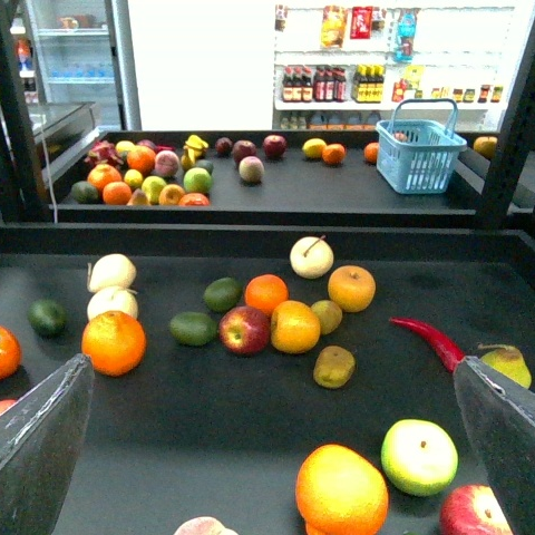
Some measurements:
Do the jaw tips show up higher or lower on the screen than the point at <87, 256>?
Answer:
Lower.
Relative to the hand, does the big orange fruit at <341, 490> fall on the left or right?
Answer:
Right.
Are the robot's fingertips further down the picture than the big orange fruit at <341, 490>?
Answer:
No.
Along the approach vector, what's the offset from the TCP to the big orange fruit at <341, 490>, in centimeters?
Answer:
20.4 cm.
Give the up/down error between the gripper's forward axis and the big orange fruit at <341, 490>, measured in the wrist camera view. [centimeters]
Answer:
35.0 cm down.
